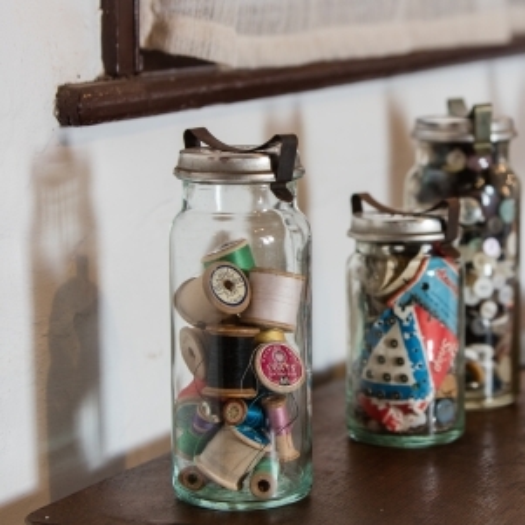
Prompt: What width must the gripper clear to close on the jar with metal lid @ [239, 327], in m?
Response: Roughly 0.082 m.

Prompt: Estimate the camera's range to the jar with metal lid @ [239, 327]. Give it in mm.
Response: About 1233 mm from the camera.

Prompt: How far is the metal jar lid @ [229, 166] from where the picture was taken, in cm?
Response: Around 122.9 cm.

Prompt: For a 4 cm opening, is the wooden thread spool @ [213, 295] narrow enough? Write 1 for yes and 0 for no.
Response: 1

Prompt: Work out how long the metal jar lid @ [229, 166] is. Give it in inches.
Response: My estimate is 3.0 in.

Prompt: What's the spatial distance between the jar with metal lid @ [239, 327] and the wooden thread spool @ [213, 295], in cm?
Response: 2.5 cm or so.

